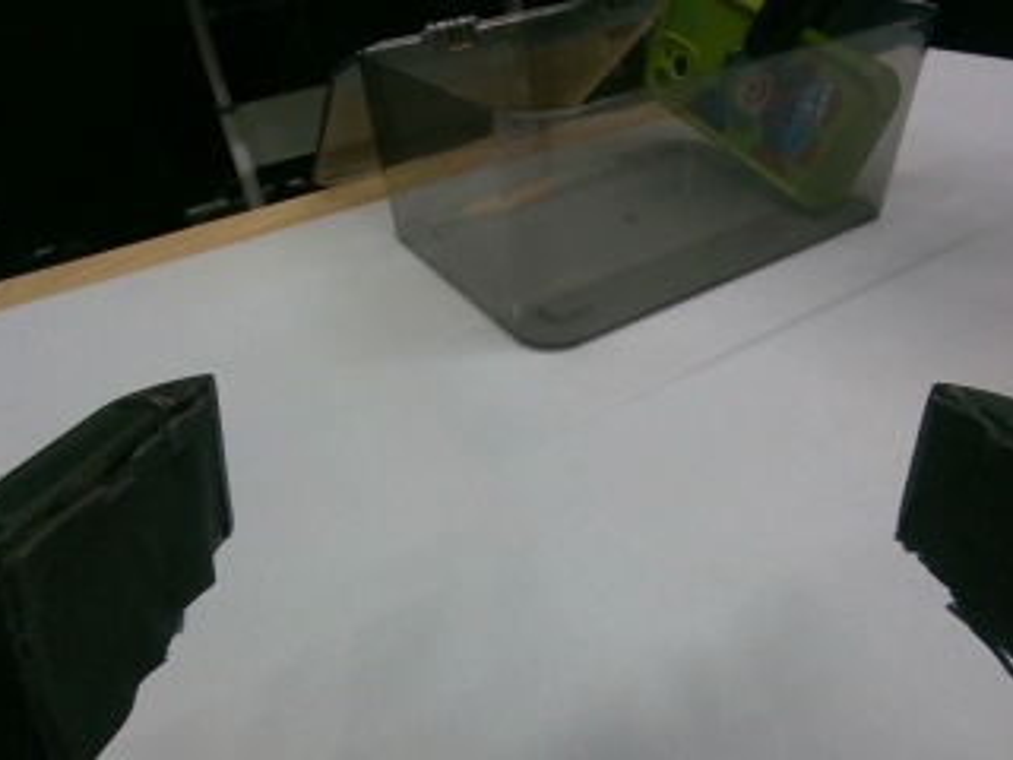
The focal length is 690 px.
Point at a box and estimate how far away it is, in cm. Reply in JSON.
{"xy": [631, 144], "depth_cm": 25.2}
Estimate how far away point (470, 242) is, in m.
0.300
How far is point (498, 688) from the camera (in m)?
0.178
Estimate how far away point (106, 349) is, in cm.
32.6
